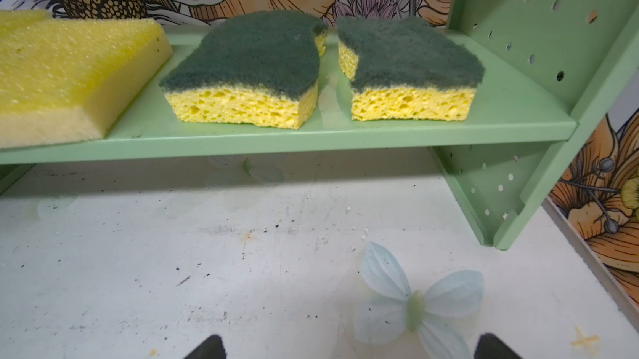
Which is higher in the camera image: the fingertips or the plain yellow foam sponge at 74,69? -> the plain yellow foam sponge at 74,69
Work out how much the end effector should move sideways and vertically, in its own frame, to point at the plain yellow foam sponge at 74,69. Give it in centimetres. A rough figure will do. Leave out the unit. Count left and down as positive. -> [+13, -9]
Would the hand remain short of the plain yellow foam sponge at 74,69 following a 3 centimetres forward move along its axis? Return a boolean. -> true
